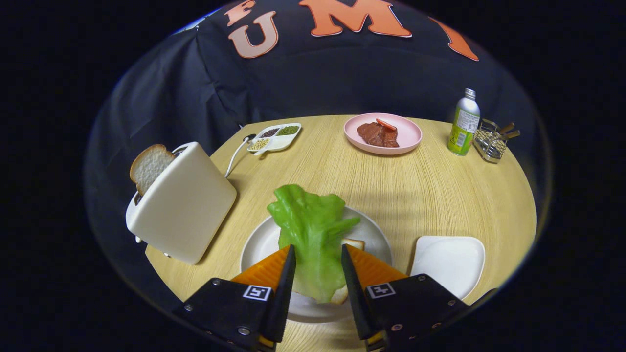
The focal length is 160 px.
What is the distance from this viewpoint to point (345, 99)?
1.781ft

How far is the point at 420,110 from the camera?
443 mm

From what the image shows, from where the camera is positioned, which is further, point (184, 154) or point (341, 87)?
point (341, 87)

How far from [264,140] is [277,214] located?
37.8cm

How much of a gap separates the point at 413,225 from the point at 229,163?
50.9cm

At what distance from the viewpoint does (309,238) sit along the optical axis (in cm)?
14.5

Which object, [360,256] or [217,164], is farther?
[217,164]

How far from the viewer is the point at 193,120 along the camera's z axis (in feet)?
2.142

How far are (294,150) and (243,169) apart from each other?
0.150 m

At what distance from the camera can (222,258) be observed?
0.216 meters

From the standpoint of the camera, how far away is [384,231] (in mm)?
208

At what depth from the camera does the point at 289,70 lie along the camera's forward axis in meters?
0.504

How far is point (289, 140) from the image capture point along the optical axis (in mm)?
433

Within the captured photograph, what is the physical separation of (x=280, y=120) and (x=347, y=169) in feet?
1.477

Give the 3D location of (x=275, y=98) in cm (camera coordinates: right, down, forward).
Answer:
(-20.5, -46.5, 65.4)

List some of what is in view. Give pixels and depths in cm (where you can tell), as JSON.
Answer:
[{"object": "toaster", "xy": [184, 203], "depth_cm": 18.4}, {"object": "wire holder", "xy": [490, 140]}, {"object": "wooden table", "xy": [415, 190], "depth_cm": 24.6}, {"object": "round white plate", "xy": [258, 245], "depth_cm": 20.7}, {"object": "pink plate", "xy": [409, 134], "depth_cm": 35.6}, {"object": "empty white square tray", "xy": [449, 261]}]

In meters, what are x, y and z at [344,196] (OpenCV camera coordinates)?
(0.045, 0.028, 0.273)

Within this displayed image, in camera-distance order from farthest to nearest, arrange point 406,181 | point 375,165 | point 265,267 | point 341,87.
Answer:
point 341,87 > point 375,165 > point 406,181 > point 265,267
